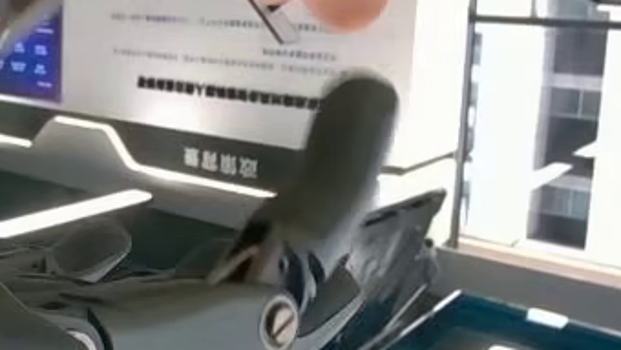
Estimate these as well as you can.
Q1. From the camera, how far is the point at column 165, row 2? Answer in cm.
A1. 555 centimeters

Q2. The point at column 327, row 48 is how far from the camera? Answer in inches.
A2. 206 inches

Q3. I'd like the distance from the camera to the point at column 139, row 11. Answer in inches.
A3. 221 inches

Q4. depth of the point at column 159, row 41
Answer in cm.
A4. 561 centimeters

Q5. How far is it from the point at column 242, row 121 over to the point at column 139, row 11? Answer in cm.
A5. 113 centimeters

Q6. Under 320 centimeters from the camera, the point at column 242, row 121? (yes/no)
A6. No

